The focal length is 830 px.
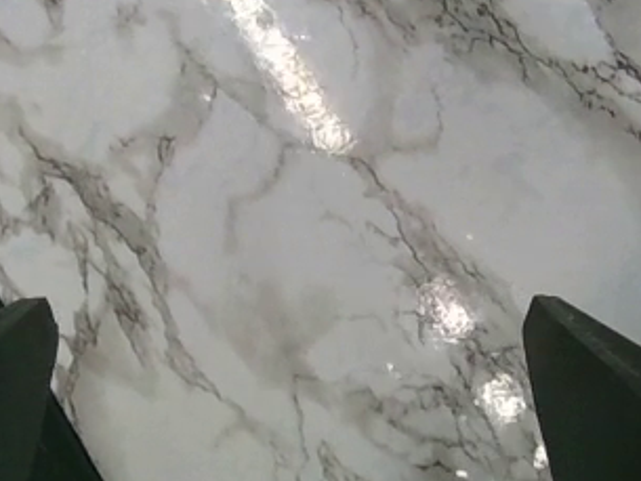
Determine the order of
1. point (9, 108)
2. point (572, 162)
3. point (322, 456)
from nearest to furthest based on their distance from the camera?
point (572, 162), point (322, 456), point (9, 108)

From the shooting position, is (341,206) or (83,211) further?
(83,211)

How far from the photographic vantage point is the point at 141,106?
1.214 ft

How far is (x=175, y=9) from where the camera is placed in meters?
0.357

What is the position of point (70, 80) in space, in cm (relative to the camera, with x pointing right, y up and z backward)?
(-11.6, 7.4, -38.1)

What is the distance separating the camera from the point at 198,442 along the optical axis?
38.7 cm

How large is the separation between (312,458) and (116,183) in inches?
6.02

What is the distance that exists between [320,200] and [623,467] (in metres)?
0.250

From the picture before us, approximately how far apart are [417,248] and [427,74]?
0.070 m

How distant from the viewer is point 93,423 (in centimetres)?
40.7

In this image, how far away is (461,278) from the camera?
333 millimetres

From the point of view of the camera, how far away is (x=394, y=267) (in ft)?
1.121

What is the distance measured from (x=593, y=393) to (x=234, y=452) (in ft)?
0.943

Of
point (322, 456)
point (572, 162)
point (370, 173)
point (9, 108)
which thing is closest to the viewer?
point (572, 162)

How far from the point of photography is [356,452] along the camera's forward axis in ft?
1.183

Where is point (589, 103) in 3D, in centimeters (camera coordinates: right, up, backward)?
(10.0, 5.1, -30.6)

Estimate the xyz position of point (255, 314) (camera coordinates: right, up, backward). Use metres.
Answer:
(-0.029, -0.032, -0.367)

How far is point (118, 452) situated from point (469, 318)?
0.187 metres

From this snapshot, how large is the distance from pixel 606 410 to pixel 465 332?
0.227m

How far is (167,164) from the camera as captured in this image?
37.0 centimetres

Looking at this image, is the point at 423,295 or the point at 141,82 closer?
the point at 423,295

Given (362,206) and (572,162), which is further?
(362,206)

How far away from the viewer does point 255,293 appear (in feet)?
1.198
